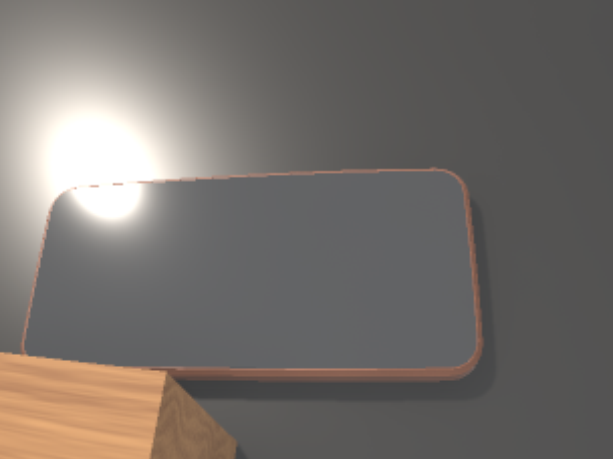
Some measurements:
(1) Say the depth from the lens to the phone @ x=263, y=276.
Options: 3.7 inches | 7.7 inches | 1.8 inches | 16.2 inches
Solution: 7.7 inches
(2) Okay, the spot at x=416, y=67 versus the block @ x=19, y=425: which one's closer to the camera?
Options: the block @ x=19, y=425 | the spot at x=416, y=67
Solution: the block @ x=19, y=425
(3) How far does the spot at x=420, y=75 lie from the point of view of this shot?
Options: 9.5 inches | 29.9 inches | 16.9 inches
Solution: 9.5 inches
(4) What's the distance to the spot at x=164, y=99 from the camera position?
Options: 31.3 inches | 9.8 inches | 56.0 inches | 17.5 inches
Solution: 9.8 inches
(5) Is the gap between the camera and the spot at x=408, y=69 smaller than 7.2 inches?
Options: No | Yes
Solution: No
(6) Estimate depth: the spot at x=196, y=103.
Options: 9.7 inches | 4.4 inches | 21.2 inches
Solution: 9.7 inches
